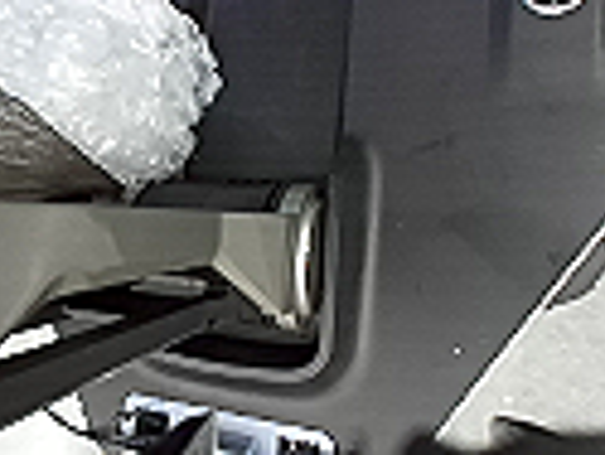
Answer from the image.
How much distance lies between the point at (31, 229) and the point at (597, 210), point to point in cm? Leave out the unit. 36.7
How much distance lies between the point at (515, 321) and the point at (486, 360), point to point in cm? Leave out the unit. 3.8
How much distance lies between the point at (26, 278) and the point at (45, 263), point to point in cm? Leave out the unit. 0.8
